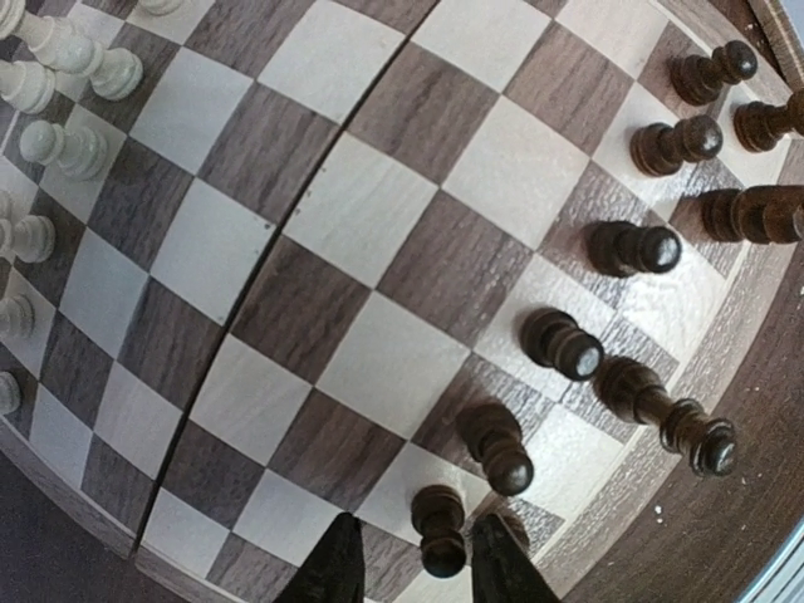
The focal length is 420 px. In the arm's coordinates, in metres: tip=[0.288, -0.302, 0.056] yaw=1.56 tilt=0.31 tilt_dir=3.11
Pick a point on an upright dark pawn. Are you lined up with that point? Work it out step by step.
Upright dark pawn: at (441, 533)
Where the gripper would land: (418, 501)
Offset right in the image: about 0.006 m
Offset up in the image: about -0.003 m
Image right, in the arm's axes = (cos(yaw), sin(yaw)) = (cos(1.56), sin(1.56)) = (0.011, 1.000)
Image up, in the arm's axes = (-sin(yaw), cos(yaw)) = (-1.000, 0.011)
Move = offset right * image right + offset up * image up = 0.006 * (0.011, 1.000) + (-0.003) * (-1.000, 0.011) = (0.003, 0.006) m
New position = tip + move = (0.288, -0.302) + (0.003, 0.006) = (0.291, -0.296) m
Length of the move = sqrt(0.003^2 + 0.006^2) = 0.007 m
Lined up (within 0.02 m)? 0.007 < 0.02, so yes
